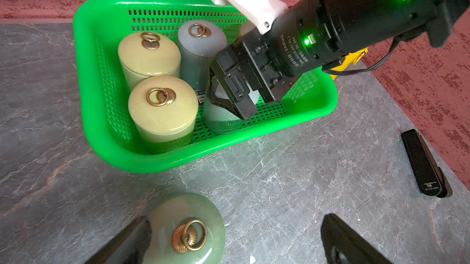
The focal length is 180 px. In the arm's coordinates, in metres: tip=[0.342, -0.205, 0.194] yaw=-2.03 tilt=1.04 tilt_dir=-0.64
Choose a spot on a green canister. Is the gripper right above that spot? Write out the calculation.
Green canister: at (184, 239)
Where the gripper would land: (207, 230)
Gap right in the image ≈ -0.021 m
Gap up in the image ≈ -0.007 m
Image right, in the arm's axes = (cos(yaw), sin(yaw)) = (cos(-2.03), sin(-2.03)) = (-0.443, -0.896)
Image up, in the arm's axes = (-sin(yaw), cos(yaw)) = (0.896, -0.443)
Move = gap right · image right + gap up · image up = -0.021 · (-0.443, -0.896) + (-0.007) · (0.896, -0.443) = (0.003, 0.022) m
Goal = tip + move = (0.342, -0.205) + (0.003, 0.022) = (0.345, -0.183) m
Length of the move = √(0.003² + 0.022²) = 0.022 m
Lined up (within 0.02 m)? 0.022 ≥ 0.02, so no
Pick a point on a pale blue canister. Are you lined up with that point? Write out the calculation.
Pale blue canister: at (221, 121)
Where the gripper would land: (207, 230)
Gap right in the image ≈ 0.017 m
Gap up in the image ≈ 0.140 m
Image right, in the arm's axes = (cos(yaw), sin(yaw)) = (cos(-2.03), sin(-2.03)) = (-0.443, -0.896)
Image up, in the arm's axes = (-sin(yaw), cos(yaw)) = (0.896, -0.443)
Move = gap right · image right + gap up · image up = 0.017 · (-0.443, -0.896) + 0.140 · (0.896, -0.443) = (0.118, -0.077) m
Goal = tip + move = (0.342, -0.205) + (0.118, -0.077) = (0.460, -0.282) m
Length of the move = √(0.118² + (-0.077)²) = 0.141 m
Lined up (within 0.02 m)? 0.141 ≥ 0.02, so no
